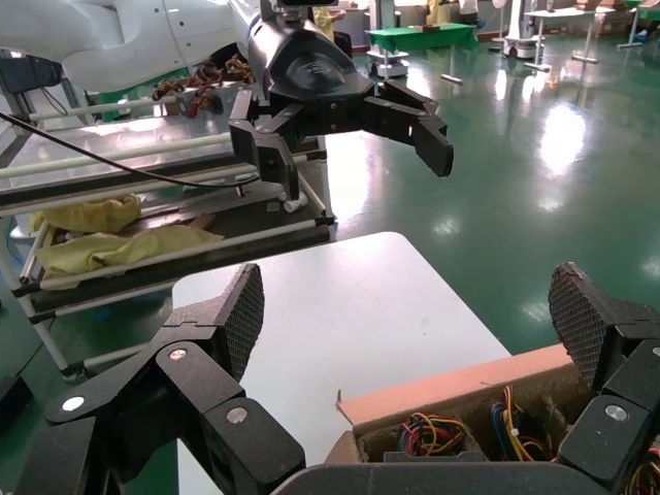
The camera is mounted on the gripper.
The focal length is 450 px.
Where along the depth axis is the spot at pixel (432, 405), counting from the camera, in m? I'd say 0.406 metres.
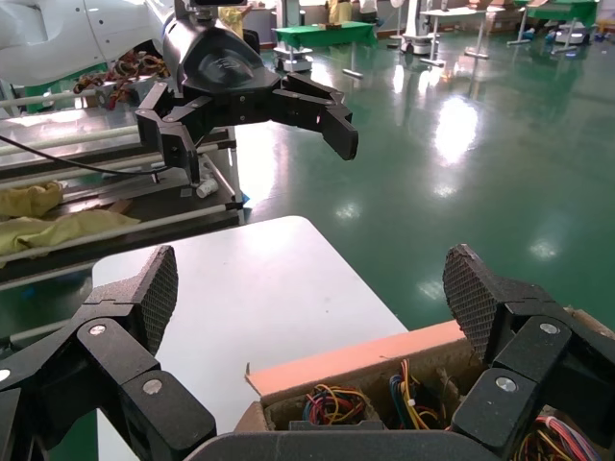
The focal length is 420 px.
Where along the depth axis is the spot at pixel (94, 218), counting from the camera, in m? I'd say 1.410 metres.
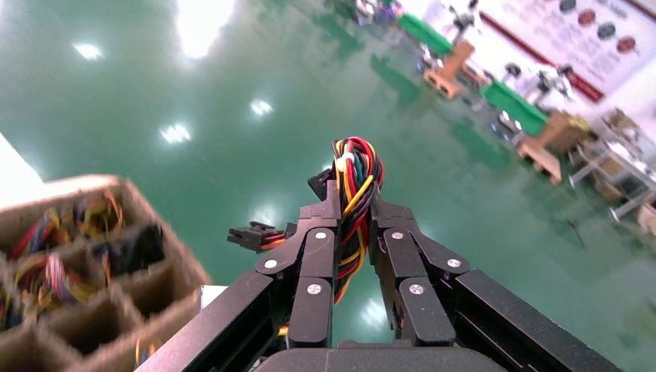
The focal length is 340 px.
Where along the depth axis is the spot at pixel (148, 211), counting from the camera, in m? I'd say 0.558 metres.
